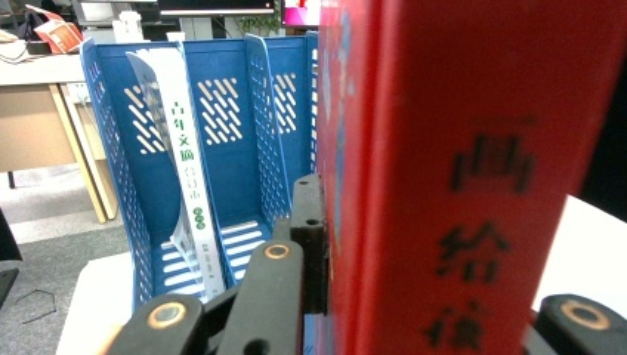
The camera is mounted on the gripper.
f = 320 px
### The spot at pixel (200,221) is how far from the camera?
25.8 cm

### Range to the spot at pixel (432,210)?
4.2 cm

### Say the depth of the spot at pixel (28,227).
152.9 cm

